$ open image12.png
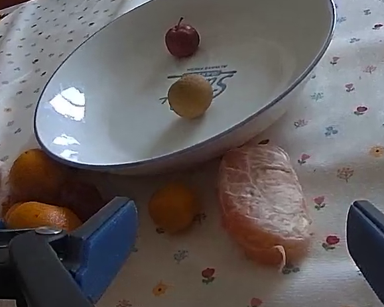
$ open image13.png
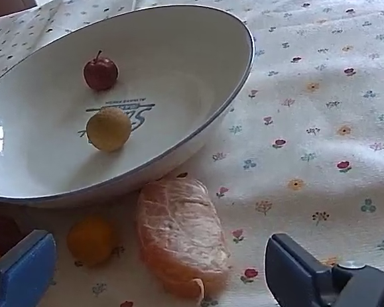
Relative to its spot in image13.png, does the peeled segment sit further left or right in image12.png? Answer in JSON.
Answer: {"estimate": "right"}
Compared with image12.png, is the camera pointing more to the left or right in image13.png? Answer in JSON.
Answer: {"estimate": "right"}
